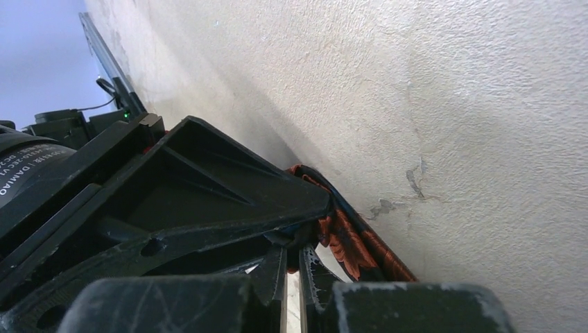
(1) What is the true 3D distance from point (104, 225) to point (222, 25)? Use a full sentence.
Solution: The segment joining point (104, 225) and point (222, 25) has a length of 135 millimeters.
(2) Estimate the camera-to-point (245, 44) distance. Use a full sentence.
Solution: Along the camera's viewing axis, point (245, 44) is 170 millimeters out.
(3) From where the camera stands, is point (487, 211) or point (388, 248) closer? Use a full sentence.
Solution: Comparing point (487, 211) with point (388, 248), the nearer to the camera is point (487, 211).
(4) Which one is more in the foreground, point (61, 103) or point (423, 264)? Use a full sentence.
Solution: Looking at point (61, 103) and point (423, 264), what sits nearer the lens is point (423, 264).
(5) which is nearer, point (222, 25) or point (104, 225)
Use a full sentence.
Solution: Looking at point (222, 25) and point (104, 225), what sits nearer the lens is point (104, 225).
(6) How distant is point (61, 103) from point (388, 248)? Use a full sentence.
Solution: A string stretched from point (388, 248) to point (61, 103) would measure 857 millimeters.
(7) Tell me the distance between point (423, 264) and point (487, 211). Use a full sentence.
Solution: Point (423, 264) and point (487, 211) sit about 39 millimeters from each other.
